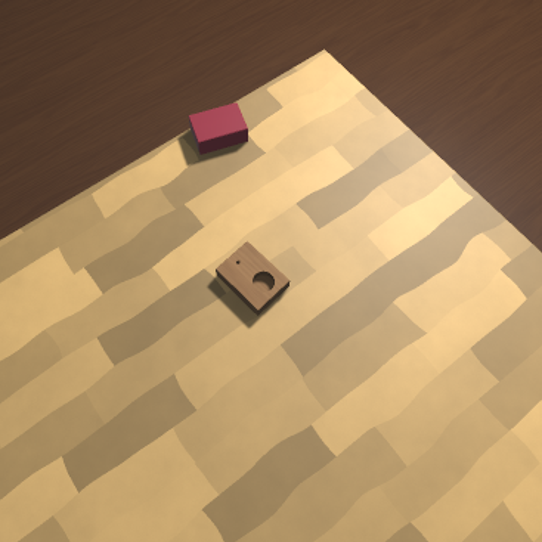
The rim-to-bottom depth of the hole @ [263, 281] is 1 centimeter.
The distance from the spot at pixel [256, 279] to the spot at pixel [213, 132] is 19 centimeters.
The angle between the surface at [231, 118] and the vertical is 90 deg.
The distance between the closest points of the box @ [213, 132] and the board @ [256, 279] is 14 centimeters.
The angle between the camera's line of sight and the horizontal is 67 deg.
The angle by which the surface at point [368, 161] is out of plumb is 90 deg.
